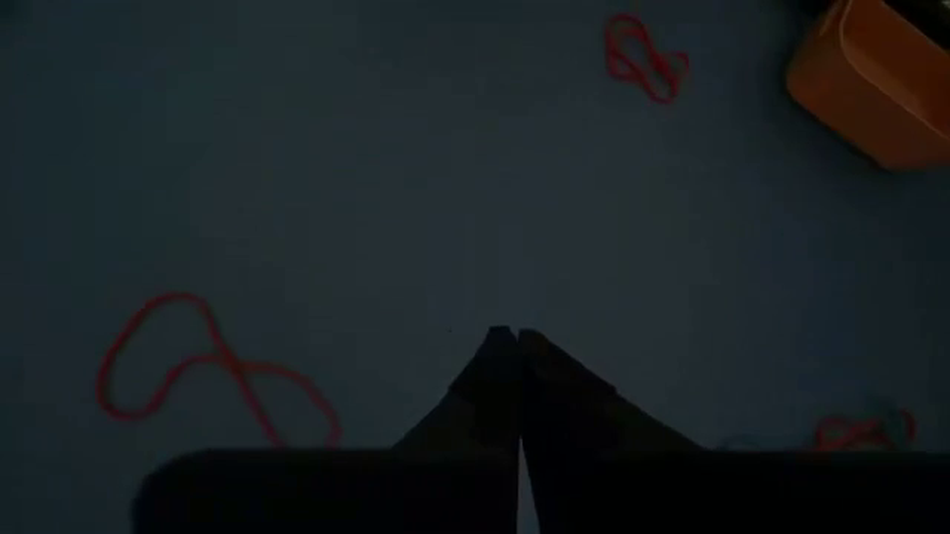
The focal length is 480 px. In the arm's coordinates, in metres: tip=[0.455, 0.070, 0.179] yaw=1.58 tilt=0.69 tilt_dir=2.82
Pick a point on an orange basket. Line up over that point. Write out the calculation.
Orange basket: at (849, 66)
Where the gripper would land: (417, 392)
Error right in the image ~ 0.287 m
Error up in the image ~ 0.222 m
Image right, in the arm's axes = (cos(yaw), sin(yaw)) = (cos(1.58), sin(1.58)) = (-0.009, 1.000)
Image up, in the arm's axes = (-sin(yaw), cos(yaw)) = (-1.000, -0.009)
Move = error right * image right + error up * image up = 0.287 * (-0.009, 1.000) + 0.222 * (-1.000, -0.009) = (-0.225, 0.285) m
Target = tip + move = (0.455, 0.070) + (-0.225, 0.285) = (0.230, 0.355) m
Distance to move = sqrt((-0.225)**2 + 0.285**2) = 0.363 m
Lined up already (within 0.02 m)? 0.363 >= 0.02, so no
